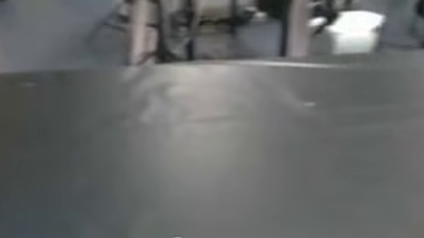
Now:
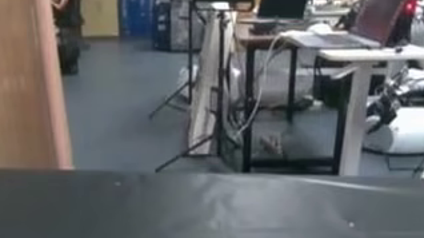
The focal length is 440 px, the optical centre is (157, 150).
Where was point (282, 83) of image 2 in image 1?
out of view
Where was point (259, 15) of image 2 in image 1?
out of view
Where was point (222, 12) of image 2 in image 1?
out of view
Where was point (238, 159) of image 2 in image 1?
hidden
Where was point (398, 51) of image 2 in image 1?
out of view
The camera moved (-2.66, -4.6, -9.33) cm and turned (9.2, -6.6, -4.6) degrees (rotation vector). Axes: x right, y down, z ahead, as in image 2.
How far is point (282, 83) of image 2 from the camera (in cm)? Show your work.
Match in image 1: out of view, so can't triangulate
Estimated depth ≈ 383.2 cm
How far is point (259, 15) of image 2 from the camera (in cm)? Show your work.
Match in image 1: out of view, so can't triangulate
Estimated depth ≈ 297.1 cm
